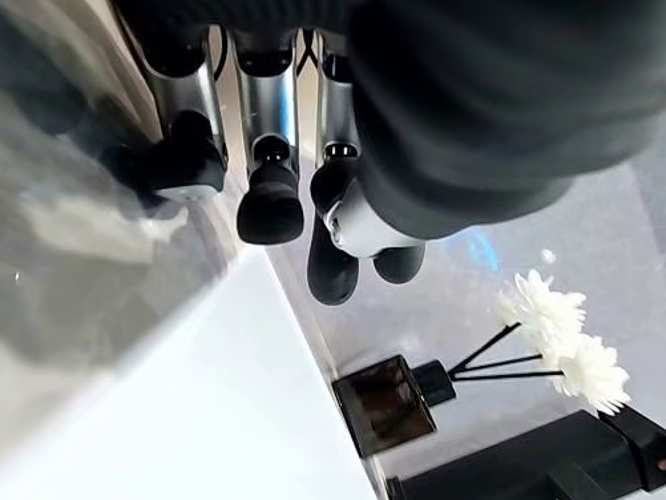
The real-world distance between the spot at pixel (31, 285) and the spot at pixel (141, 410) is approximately 3.1 cm.
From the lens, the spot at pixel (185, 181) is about 11.8 cm away.
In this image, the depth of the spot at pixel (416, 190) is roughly 7.4 cm.
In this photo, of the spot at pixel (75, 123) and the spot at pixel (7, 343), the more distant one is the spot at pixel (75, 123).
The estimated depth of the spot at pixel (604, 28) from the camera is 4.3 cm.
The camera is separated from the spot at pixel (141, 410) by 7.8 cm.
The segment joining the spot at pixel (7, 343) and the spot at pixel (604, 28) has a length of 7.9 cm.
